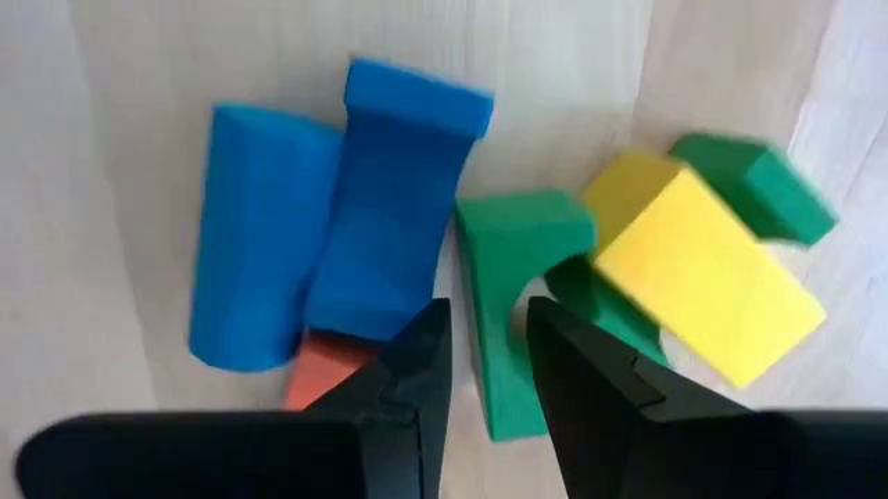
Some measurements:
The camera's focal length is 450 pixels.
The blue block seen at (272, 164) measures 3cm across.
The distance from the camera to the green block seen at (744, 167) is 10cm.
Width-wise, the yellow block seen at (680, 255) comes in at 3cm.
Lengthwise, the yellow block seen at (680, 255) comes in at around 7cm.
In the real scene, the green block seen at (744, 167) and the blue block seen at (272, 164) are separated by 10cm, point to point.
